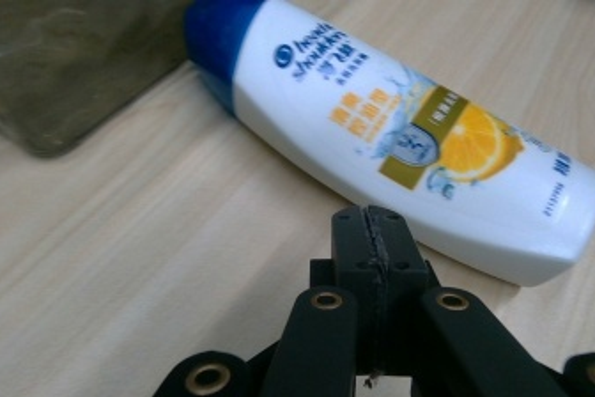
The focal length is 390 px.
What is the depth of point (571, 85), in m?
0.219
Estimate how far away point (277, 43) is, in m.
0.146
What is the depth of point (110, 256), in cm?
13.1
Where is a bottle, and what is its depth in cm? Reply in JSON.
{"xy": [498, 199], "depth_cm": 12.8}
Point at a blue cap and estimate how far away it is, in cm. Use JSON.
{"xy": [213, 22], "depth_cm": 15.0}
